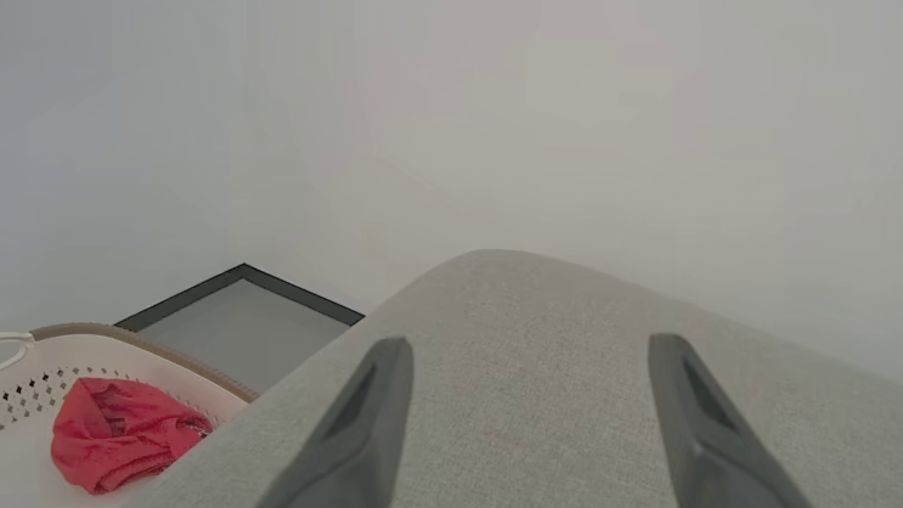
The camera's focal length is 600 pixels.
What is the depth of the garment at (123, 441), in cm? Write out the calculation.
True span ≈ 11.7 cm
Edges: (97, 494), (151, 386)
Span in the image = √((151 - 97)² + (494 - 386)²) = 121 px
Depth = focal length · true span / span in the image = 600 · 11.7 / 121 = 58.0 cm
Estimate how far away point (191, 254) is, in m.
0.926
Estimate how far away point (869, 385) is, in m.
0.449
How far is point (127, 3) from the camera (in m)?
0.671
